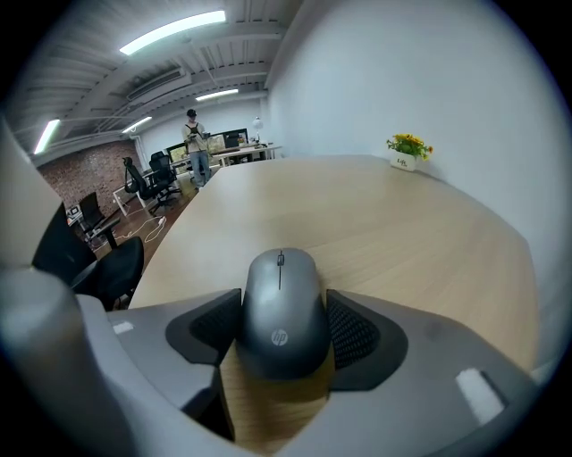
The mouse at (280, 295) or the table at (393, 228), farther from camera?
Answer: table
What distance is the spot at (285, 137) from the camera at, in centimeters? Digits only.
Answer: 271.3
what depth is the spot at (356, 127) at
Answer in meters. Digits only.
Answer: 0.885
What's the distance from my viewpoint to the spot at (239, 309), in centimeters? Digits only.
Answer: 8.2
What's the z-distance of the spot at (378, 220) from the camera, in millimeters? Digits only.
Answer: 189
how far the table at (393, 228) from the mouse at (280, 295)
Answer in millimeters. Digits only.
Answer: 195
